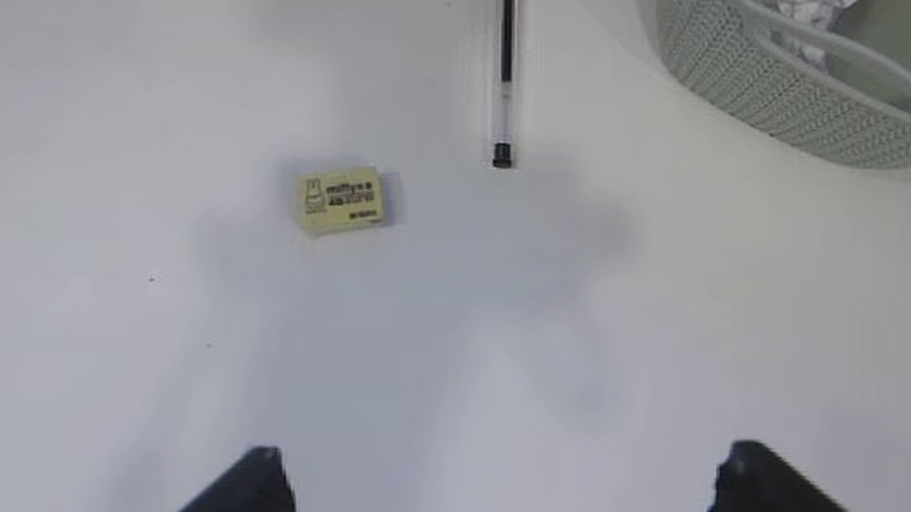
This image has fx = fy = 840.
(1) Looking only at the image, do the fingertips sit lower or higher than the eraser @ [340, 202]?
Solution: The fingertips are lower in the image.
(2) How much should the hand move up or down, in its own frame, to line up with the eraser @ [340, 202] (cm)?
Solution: The gripper should go 3.1 cm down.
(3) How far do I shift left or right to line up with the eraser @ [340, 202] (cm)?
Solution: Something like 5.9 cm to the left.
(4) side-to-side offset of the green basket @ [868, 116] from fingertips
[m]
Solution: It comes to 0.132 m to the right.
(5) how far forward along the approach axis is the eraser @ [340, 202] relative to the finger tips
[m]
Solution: Around 0.216 m forward.
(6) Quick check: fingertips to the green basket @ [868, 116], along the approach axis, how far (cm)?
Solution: Around 19.3 cm to go.
